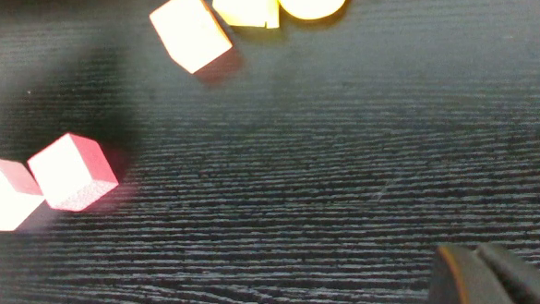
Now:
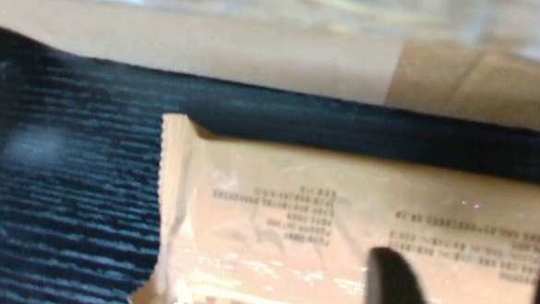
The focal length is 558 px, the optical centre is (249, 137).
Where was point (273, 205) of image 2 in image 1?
out of view
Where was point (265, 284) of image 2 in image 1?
out of view
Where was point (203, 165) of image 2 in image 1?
out of view
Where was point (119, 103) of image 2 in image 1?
out of view
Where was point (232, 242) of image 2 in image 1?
out of view
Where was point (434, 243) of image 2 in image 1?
out of view
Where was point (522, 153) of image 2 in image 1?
out of view
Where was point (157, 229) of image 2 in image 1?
out of view
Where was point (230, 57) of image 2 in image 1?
out of view
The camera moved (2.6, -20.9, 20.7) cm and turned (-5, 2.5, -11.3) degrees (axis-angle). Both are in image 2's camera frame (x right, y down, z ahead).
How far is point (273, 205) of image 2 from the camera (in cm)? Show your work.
In image 1: out of view, so can't triangulate
Estimated depth: about 16.5 cm
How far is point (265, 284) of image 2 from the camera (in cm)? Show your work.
In image 1: out of view, so can't triangulate
Estimated depth: about 15.6 cm
